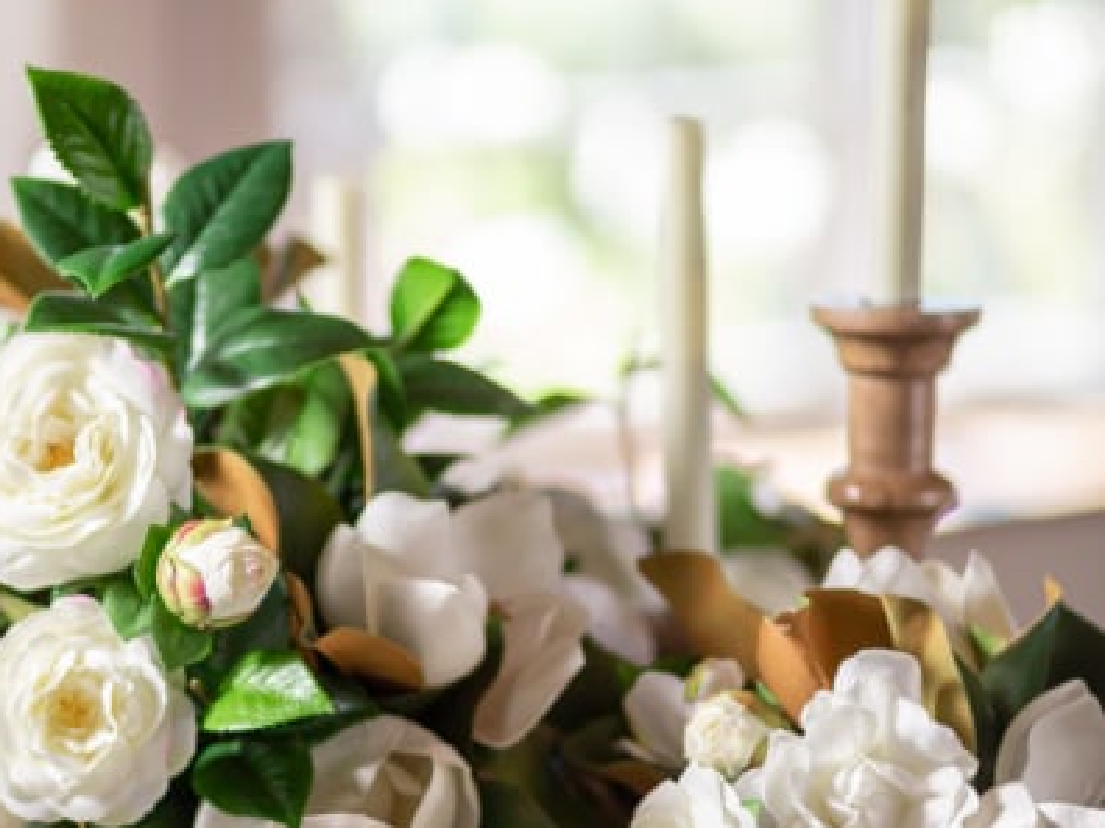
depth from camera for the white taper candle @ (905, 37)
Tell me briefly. The white taper candle @ (905, 37) lies at roughly 5.3 feet from the camera.
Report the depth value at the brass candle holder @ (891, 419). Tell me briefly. The brass candle holder @ (891, 419) sits 5.4 feet from the camera.
